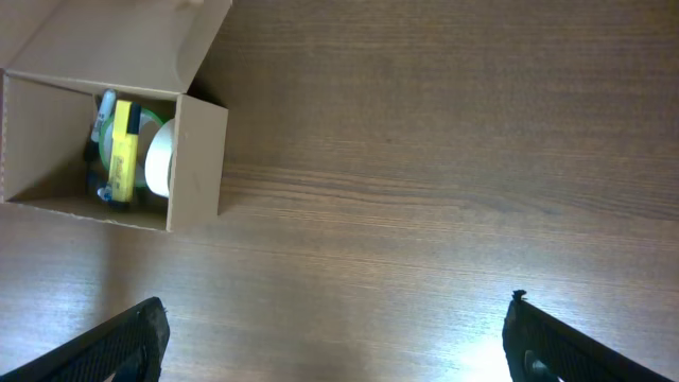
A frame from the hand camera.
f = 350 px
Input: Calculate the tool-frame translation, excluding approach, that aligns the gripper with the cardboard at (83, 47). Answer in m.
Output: 0.268 meters to the left, 0.059 meters up
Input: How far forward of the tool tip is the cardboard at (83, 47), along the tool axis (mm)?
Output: 314 millimeters
